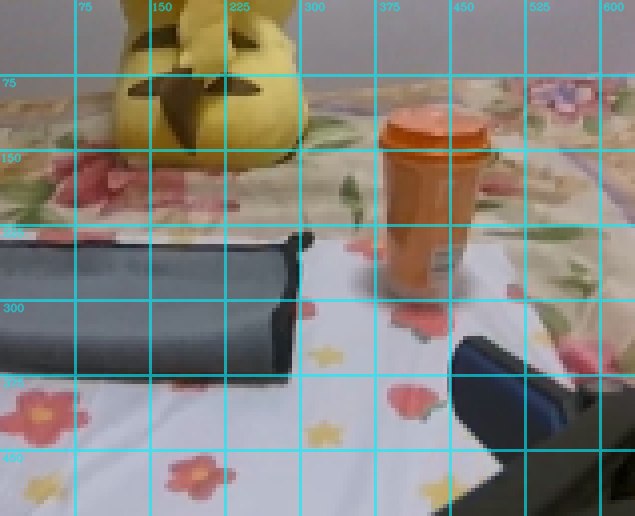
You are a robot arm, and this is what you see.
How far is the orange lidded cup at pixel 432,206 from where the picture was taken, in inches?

19.7

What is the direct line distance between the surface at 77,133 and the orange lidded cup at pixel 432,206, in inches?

25.1

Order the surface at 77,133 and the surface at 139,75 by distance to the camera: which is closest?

surface at 139,75

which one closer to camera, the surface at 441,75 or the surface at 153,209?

surface at 153,209

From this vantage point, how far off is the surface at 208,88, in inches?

30.8

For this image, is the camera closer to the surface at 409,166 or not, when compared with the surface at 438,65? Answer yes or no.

yes

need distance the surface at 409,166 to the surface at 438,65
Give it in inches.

55.9

